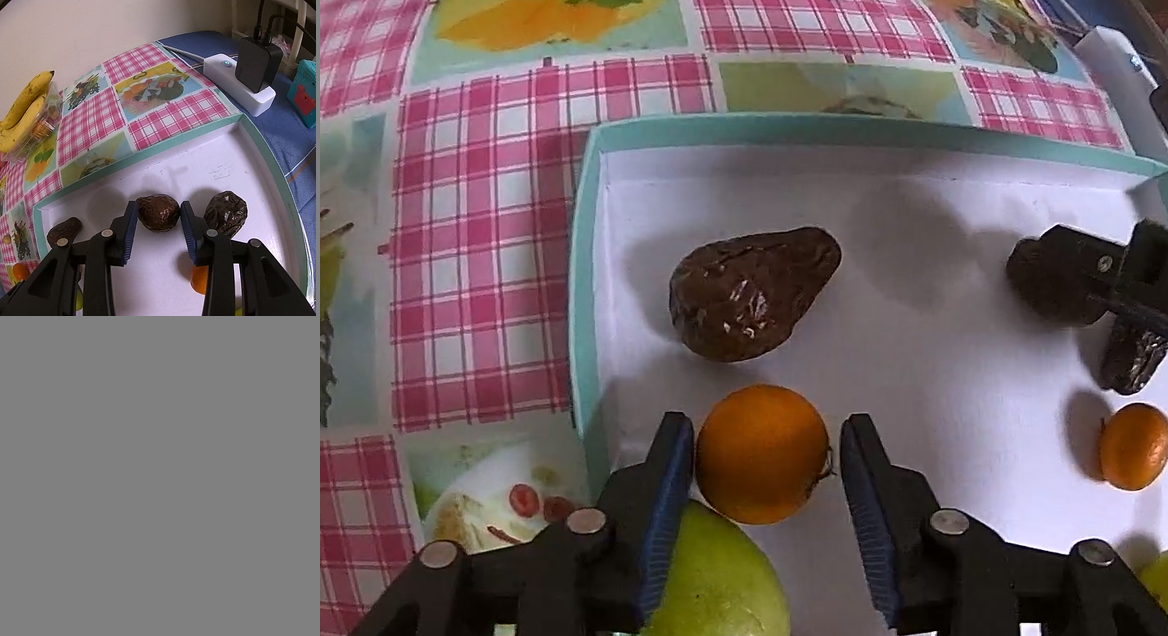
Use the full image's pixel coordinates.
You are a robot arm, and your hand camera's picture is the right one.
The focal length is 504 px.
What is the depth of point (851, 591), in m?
0.136
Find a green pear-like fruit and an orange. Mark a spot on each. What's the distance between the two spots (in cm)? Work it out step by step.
Green pear-like fruit: pixel (729, 607), depth ≈ 9.8 cm
Orange: pixel (762, 453), depth ≈ 10.7 cm
Difference across the image ≈ 3.7 cm
Depth difference = 10.7 − 9.8 = 0.9 cm
Total distance = √(difference across the image² + depth difference²) = √(3.7² + 0.9²) = 3.8 cm
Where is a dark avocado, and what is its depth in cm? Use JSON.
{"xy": [749, 291], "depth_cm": 12.8}
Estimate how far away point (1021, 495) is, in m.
0.159
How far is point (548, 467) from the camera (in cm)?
13.2
